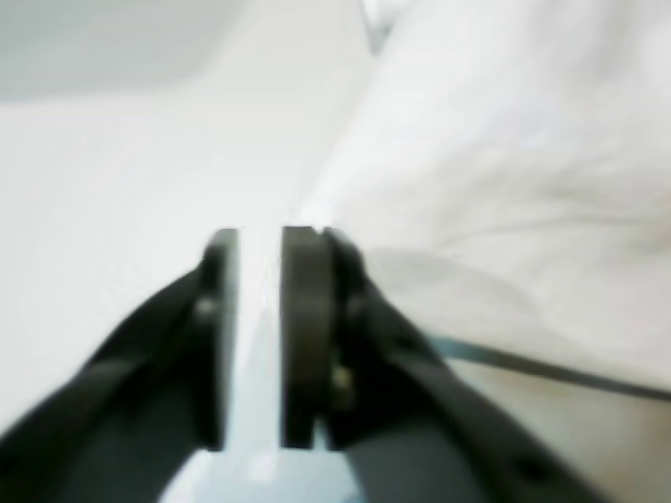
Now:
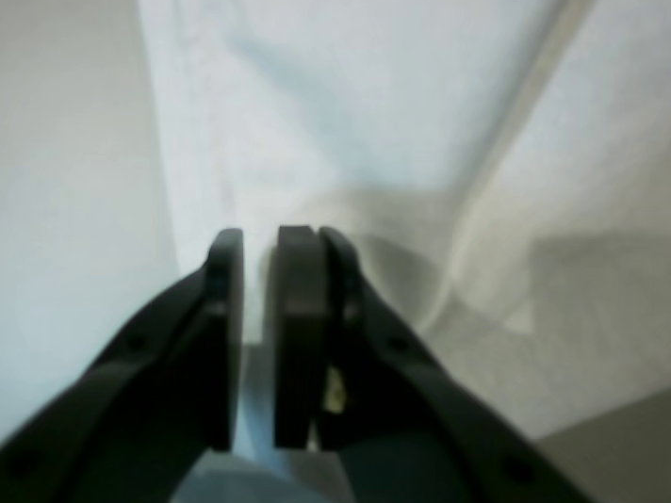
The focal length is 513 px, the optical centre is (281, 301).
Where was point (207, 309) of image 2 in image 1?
on the gripper
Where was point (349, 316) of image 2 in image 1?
on the gripper
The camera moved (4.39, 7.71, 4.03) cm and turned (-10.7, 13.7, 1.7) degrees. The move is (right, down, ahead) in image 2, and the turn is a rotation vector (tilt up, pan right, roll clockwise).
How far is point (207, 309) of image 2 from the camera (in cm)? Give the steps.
Same point in image 1: it moves with the camera, so can't triangulate
Depth by eye ≈ 9.3 cm
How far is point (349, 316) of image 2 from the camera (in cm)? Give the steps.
Same point in image 1: it moves with the camera, so can't triangulate
Depth by eye ≈ 9.2 cm
